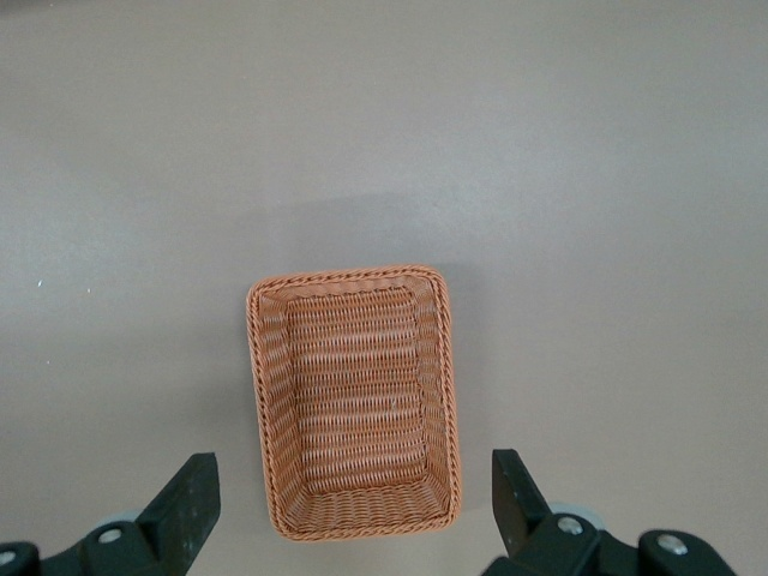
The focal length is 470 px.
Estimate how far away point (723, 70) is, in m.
0.584
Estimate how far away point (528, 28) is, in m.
0.582
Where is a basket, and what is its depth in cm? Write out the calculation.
Pixel: (351, 345)
Edge pixels: (344, 270), (366, 535)
Size in pixels = sqrt((366 - 344)^2 + (535 - 270)^2) = 266 px
Actual size ≈ 32.0 cm
Distance from the camera = focal length * actual size / size in pixels = 470 * 32.0 / 266 = 56.5 cm
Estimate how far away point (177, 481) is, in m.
0.128
